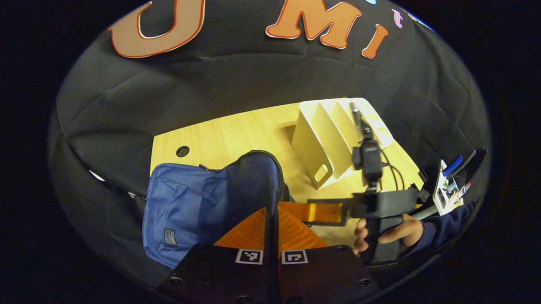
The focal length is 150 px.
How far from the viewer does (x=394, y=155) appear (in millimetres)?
588

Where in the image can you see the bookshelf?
[324,140]

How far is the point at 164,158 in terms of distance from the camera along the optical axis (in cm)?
46.8

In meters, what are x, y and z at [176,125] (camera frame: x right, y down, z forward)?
(-0.397, -0.127, 0.527)

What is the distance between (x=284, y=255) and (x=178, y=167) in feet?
1.186

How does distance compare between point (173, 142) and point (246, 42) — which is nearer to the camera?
point (246, 42)

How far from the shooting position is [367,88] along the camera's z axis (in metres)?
0.774

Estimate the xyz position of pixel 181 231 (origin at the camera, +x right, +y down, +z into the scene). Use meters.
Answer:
(-0.201, 0.205, 0.244)

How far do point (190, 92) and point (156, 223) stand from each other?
0.464m

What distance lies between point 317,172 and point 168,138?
1.983ft

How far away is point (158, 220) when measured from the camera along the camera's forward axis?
237mm

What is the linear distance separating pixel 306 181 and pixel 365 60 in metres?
0.771

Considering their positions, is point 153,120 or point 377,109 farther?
point 377,109

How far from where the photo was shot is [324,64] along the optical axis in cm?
49.6

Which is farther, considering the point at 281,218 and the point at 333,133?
the point at 333,133

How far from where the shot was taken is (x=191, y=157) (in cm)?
48.7

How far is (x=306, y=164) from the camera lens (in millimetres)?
485

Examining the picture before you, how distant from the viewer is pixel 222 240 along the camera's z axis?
0.080 meters
